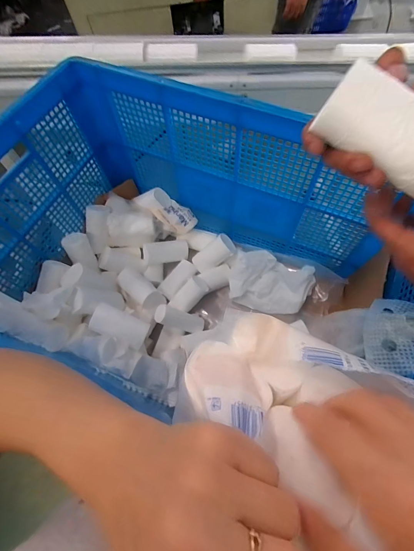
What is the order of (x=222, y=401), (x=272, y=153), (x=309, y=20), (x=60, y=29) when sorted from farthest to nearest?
(x=60, y=29) → (x=309, y=20) → (x=272, y=153) → (x=222, y=401)

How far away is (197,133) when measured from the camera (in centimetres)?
57.5

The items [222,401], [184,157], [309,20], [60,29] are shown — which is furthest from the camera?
[60,29]

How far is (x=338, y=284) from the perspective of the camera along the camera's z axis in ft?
2.586

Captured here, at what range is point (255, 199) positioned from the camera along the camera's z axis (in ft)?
2.242

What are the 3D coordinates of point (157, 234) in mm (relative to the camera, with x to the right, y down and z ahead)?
(-148, -123, 840)

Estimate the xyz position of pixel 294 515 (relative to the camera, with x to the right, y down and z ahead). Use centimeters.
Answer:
(3.6, 10.0, 11.7)

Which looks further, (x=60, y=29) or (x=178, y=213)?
(x=60, y=29)

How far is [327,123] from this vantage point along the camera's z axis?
0.245 metres

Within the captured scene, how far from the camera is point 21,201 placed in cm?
58.1

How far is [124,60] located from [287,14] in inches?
30.81

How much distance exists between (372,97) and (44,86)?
571mm

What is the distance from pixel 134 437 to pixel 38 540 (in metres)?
0.101

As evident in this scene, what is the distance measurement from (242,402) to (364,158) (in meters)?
0.226

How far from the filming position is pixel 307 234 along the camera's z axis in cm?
70.1

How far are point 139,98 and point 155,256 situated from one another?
0.426m

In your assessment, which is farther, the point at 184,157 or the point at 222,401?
the point at 184,157

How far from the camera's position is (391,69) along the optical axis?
242 millimetres

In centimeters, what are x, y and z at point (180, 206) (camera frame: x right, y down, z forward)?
(-7.8, -20.3, 81.9)

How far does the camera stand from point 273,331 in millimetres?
217

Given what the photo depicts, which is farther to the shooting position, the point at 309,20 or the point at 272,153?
the point at 309,20

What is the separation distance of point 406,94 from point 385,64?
0.127 feet

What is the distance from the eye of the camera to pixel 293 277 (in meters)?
0.773
